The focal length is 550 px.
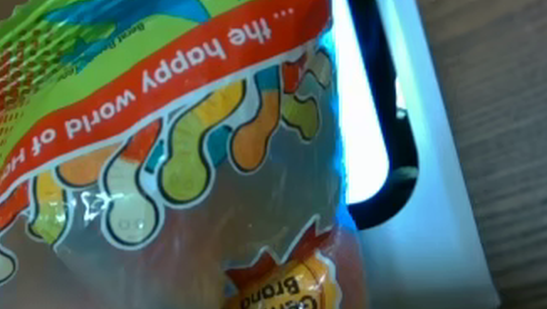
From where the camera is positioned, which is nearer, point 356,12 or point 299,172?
point 299,172

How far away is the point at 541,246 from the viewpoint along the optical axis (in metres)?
0.178

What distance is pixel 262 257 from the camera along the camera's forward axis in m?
0.091

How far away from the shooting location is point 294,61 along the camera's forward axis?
0.299 ft

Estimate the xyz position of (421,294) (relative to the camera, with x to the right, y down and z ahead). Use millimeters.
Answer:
(35, 33, 138)

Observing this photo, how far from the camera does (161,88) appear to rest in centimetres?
8.3

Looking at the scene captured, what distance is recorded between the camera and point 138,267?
0.260 feet

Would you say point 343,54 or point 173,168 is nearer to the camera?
point 173,168

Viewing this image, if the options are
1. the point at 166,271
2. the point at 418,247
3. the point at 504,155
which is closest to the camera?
the point at 166,271

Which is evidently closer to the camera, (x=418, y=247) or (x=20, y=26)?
(x=20, y=26)

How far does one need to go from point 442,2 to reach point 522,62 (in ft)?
0.116

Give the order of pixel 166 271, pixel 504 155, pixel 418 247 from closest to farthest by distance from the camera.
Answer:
pixel 166 271 < pixel 418 247 < pixel 504 155

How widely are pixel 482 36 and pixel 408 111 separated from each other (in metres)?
0.081

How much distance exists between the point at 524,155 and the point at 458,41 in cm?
4.5

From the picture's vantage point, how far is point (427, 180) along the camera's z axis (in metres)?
0.133

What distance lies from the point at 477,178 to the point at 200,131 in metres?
0.130

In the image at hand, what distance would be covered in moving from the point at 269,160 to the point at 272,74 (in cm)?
1.4

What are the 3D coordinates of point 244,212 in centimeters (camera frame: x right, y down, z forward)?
(-0.5, 0.9, 8.8)

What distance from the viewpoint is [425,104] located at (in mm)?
135

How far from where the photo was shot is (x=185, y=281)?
82 mm

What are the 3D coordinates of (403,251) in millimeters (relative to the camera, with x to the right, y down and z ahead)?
(29, 22, 133)

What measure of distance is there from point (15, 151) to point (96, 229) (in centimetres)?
2.0

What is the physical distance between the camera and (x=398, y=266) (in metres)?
0.134
